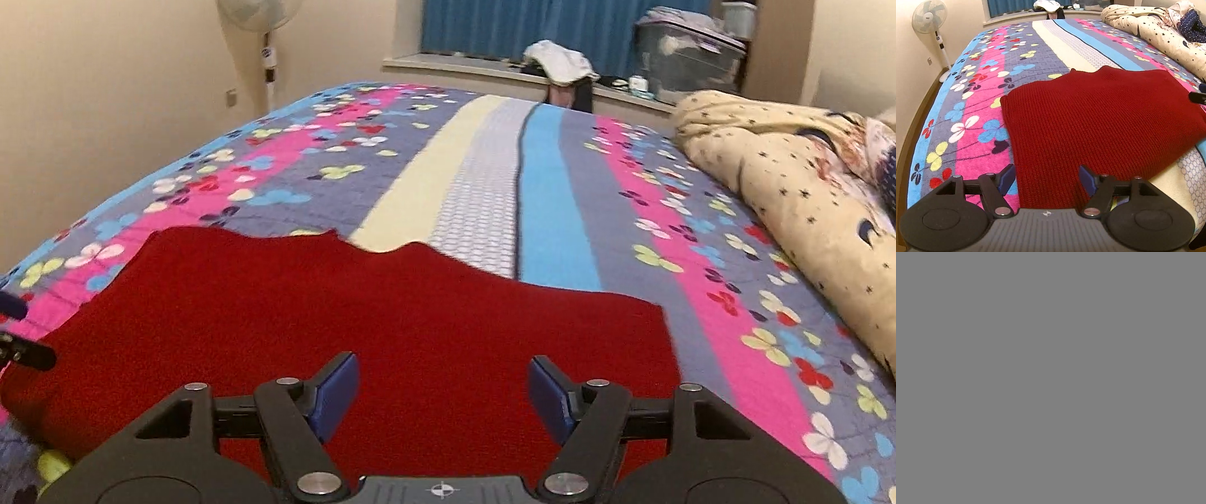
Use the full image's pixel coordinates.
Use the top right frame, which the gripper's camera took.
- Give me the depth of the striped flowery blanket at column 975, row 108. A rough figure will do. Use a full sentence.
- In camera coordinates, the striped flowery blanket at column 975, row 108 has a depth of 34 centimetres.
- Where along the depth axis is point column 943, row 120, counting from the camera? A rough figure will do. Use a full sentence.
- The depth of point column 943, row 120 is 32 centimetres.
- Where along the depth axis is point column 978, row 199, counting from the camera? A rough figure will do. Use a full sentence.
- Measured from the camera, point column 978, row 199 is 19 centimetres away.
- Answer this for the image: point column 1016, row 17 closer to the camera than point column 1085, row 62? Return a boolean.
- False
